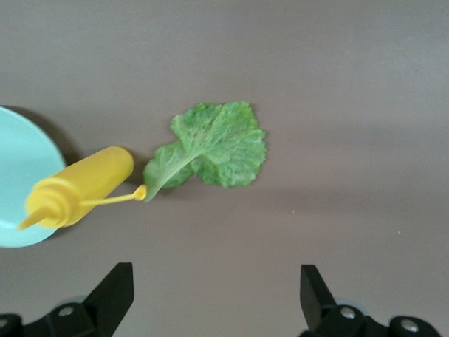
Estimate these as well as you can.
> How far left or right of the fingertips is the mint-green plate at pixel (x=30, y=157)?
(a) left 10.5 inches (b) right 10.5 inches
a
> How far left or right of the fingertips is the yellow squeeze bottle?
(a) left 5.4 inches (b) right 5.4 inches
a
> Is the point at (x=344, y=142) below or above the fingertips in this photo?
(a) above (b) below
a
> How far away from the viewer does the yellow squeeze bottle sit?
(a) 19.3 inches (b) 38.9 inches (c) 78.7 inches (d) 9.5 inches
d
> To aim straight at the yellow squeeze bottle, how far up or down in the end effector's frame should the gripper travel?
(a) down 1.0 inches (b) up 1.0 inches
b
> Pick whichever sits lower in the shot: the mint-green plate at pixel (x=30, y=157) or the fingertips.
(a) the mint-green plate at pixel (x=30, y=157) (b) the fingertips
b
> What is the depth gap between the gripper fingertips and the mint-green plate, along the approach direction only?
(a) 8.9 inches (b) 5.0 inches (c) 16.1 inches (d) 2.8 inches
a
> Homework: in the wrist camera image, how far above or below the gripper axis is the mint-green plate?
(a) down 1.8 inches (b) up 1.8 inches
b
